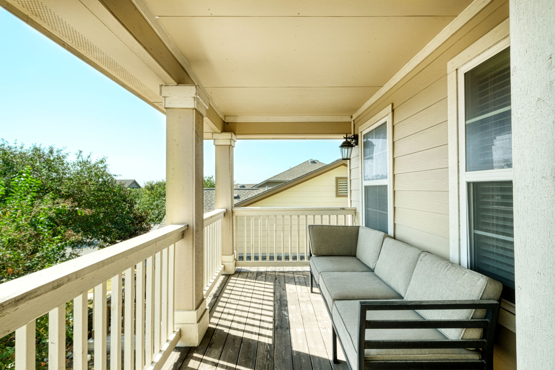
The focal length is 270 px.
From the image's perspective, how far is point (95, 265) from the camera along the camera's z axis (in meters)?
1.12

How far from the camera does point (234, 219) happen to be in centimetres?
432

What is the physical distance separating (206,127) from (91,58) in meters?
2.20

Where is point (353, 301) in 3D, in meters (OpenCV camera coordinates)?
(0.55, 0.84, 1.93)

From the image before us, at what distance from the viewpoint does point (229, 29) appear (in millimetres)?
1844

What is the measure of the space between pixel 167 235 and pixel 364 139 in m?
2.92

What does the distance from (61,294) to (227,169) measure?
3.28m

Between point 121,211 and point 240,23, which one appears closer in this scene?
point 240,23

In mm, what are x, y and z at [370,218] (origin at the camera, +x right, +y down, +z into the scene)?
(1247, 444, 3580)

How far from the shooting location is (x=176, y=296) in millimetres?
2189

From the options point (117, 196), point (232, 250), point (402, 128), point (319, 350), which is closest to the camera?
point (319, 350)

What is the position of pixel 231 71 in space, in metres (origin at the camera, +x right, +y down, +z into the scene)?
(-0.43, -1.08, 2.53)

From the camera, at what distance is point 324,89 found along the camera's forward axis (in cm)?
306

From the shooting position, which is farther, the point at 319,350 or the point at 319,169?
the point at 319,169

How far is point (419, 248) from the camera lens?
2.26 metres

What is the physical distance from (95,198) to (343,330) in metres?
8.52

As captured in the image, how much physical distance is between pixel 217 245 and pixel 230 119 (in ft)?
6.46

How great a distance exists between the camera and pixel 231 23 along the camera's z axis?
177 cm

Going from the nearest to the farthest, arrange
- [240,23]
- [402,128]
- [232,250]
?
[240,23] → [402,128] → [232,250]

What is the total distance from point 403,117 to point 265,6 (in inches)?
66.5

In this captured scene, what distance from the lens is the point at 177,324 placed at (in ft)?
7.21

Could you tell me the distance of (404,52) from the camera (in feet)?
7.33

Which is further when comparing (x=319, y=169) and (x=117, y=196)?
(x=117, y=196)
